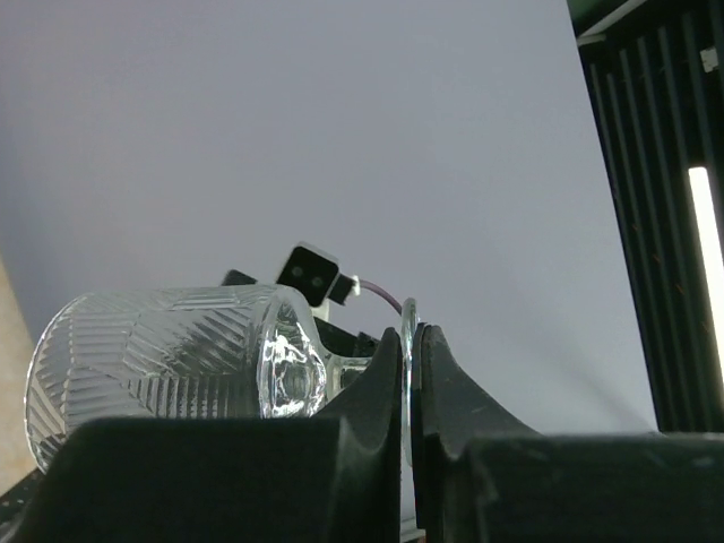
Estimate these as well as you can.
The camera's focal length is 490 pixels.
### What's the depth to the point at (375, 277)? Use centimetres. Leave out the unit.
81.8

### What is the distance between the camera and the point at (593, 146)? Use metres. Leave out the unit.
0.801

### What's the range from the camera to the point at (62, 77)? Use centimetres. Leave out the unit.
77.3

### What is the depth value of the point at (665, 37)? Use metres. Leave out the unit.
1.922

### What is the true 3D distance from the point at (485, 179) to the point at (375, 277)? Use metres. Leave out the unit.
0.249

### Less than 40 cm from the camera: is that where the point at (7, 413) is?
no

